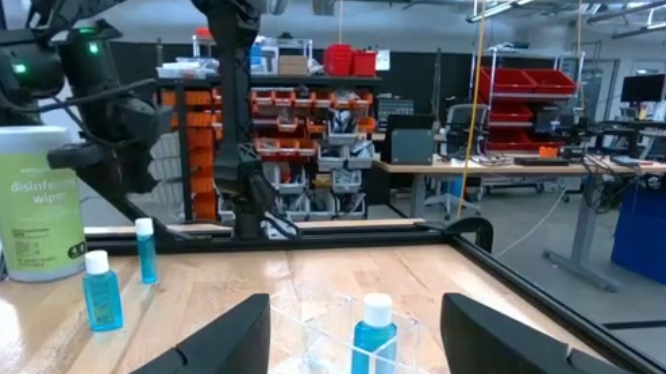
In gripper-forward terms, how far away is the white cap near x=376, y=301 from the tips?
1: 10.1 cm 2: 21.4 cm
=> 2
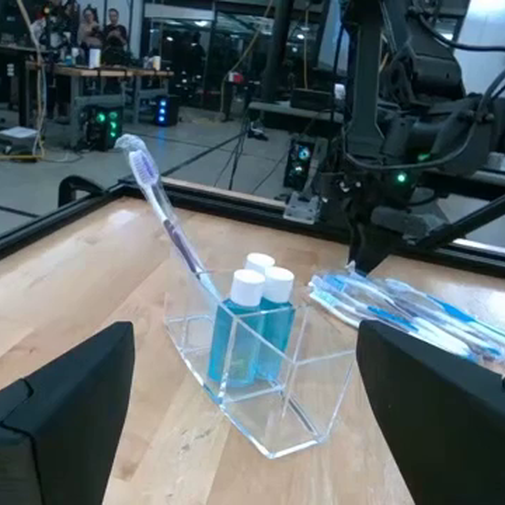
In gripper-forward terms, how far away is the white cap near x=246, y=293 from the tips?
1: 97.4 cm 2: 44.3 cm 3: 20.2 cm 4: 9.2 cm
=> 3
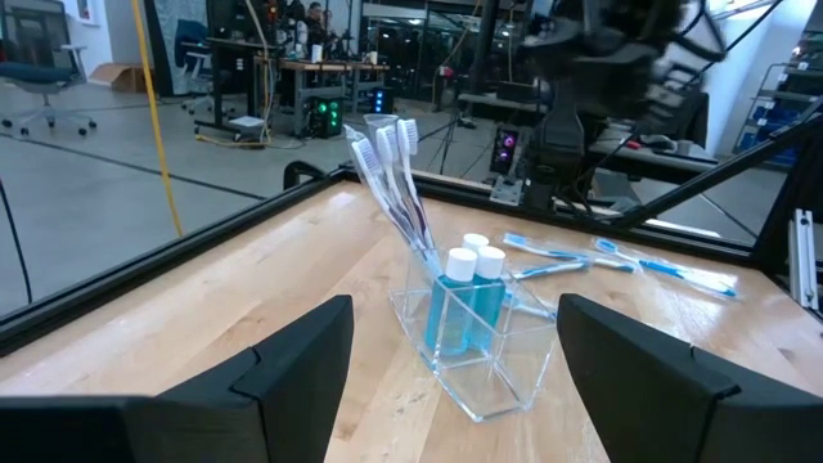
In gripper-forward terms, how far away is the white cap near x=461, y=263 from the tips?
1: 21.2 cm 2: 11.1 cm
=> 1
